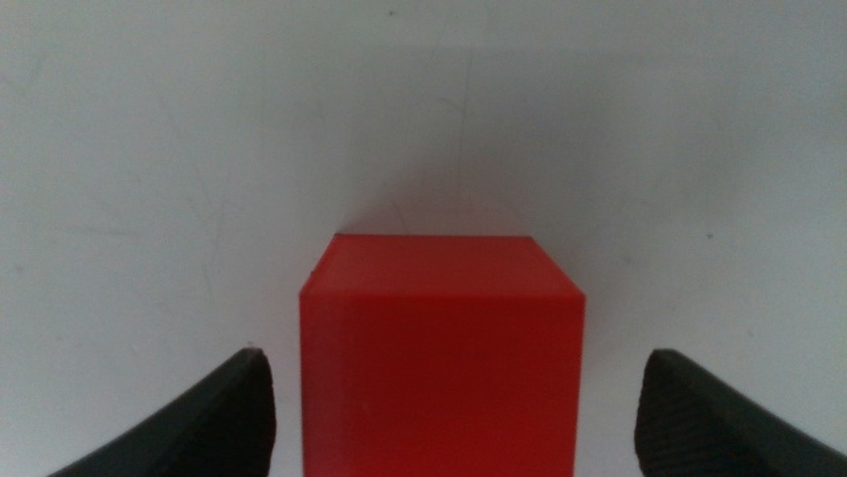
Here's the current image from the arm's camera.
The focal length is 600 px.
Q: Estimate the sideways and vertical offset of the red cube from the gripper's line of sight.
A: left 0.3 cm and up 2.0 cm
